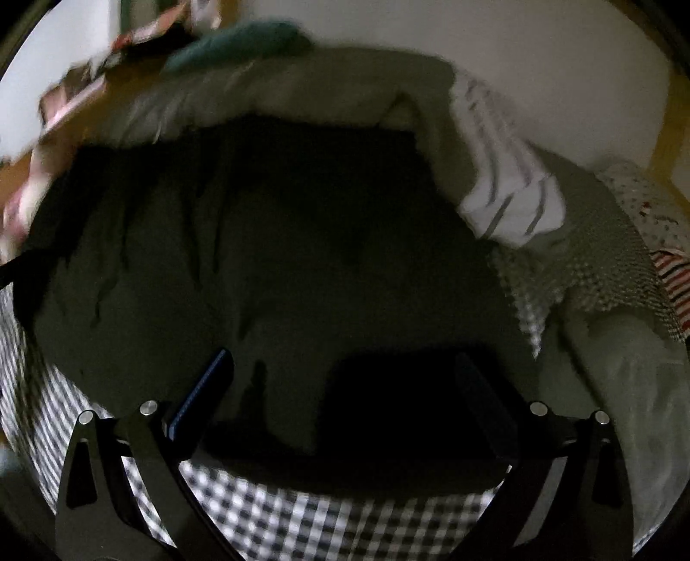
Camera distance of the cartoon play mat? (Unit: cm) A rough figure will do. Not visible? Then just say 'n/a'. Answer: n/a
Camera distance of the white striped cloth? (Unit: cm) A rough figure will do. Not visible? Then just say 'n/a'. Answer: 28
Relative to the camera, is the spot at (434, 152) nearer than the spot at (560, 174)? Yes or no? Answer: yes
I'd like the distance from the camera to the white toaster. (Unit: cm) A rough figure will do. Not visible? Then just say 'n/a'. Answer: n/a
